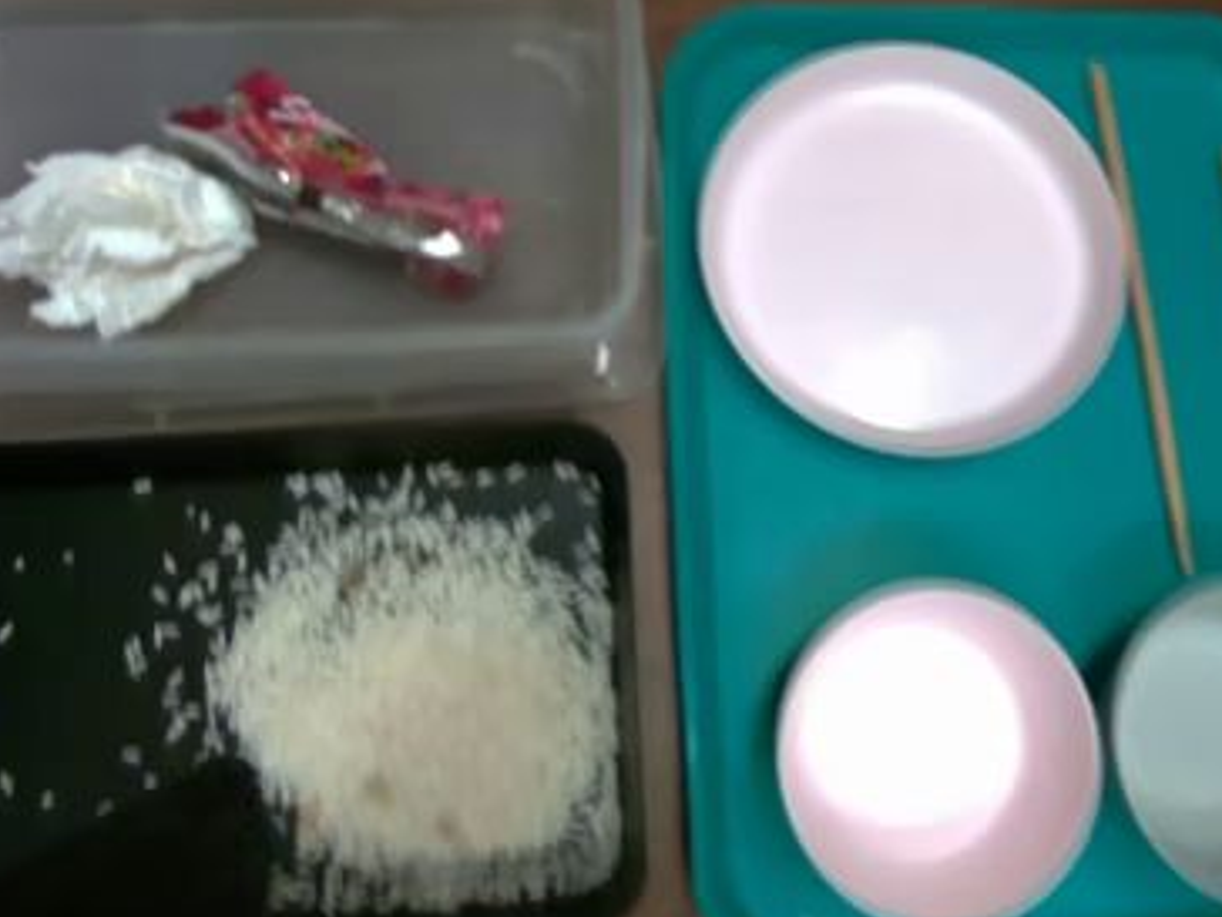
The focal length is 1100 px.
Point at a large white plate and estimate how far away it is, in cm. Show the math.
Position in the image: (911, 236)
Edge pixels: (760, 95), (1068, 404)
Apparent size = √((1068 − 760)² + (404 − 95)²) = 436 px
Actual size ≈ 18.6 cm
Depth = focal length × actual size ÷ apparent size = 1100 × 18.6 ÷ 436 = 46.9 cm
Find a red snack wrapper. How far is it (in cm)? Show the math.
Position in the image: (260, 139)
Edge pixels: (203, 107), (489, 270)
Apparent size = √((489 − 203)² + (270 − 107)²) = 329 px
Actual size ≈ 12.6 cm
Depth = focal length × actual size ÷ apparent size = 1100 × 12.6 ÷ 329 = 42.1 cm
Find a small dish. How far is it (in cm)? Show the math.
Position in the image: (941, 733)
Edge pixels: (780, 757), (1099, 757)
Apparent size = 1099 − 780 = 319 px
Actual size ≈ 11.8 cm
Depth = focal length × actual size ÷ apparent size = 1100 × 11.8 ÷ 319 = 40.7 cm
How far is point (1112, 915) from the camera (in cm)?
43.6
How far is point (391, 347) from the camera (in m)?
0.354
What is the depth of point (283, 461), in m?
0.416
